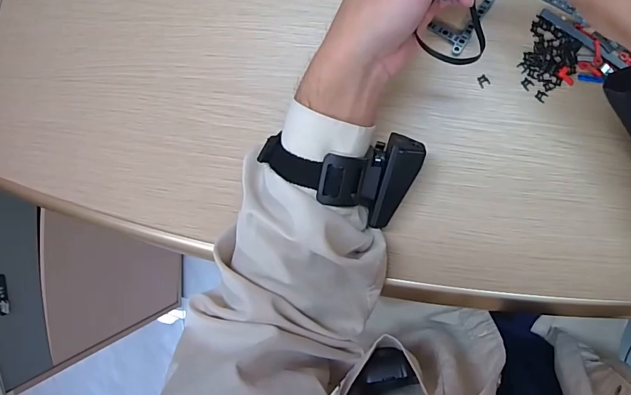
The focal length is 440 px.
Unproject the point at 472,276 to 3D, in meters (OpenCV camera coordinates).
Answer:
(0.132, 0.070, 0.355)

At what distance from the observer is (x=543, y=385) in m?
0.306

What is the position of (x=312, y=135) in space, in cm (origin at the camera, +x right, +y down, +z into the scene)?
(-0.2, -3.9, 28.2)

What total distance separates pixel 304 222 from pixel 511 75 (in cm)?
20.7

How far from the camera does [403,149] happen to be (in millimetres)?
304

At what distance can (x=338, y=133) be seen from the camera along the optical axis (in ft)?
0.914

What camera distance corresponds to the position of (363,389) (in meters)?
0.342

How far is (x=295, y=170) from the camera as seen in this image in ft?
0.960

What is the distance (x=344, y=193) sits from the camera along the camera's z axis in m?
0.295

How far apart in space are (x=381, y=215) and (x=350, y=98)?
0.332ft

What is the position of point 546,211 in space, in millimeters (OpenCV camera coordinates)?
(192, 15, 330)

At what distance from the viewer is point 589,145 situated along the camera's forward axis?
0.312 m

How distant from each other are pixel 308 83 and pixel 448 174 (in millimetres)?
152

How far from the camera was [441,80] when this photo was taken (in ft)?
1.134

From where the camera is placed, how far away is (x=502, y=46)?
12.79 inches
